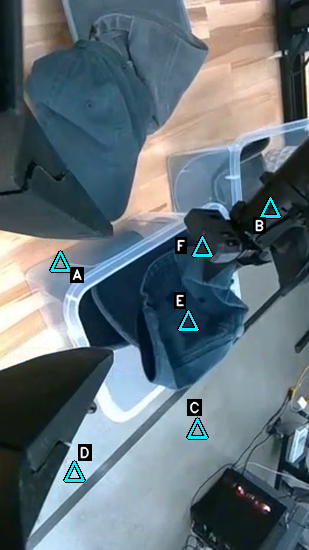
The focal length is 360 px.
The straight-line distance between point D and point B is 173.5 cm.
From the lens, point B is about 34.5 cm away.
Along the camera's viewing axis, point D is 168.4 cm out.
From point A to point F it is 19.5 cm.
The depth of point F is 33.2 cm.
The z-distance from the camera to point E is 45.6 cm.
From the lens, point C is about 237.1 cm away.
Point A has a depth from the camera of 44.1 cm.
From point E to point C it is 215.5 cm.
